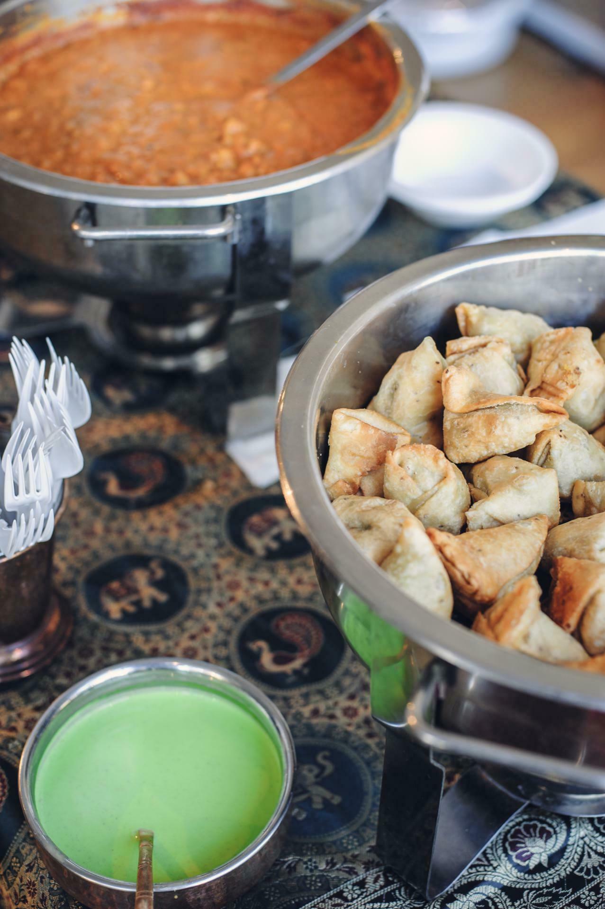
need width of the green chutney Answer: about 13.5 cm
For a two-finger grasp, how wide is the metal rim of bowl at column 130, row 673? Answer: about 12.7 cm
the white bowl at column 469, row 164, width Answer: about 14.7 cm
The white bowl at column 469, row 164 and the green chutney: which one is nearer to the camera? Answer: the green chutney
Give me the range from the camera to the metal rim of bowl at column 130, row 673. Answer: about 76.4 cm
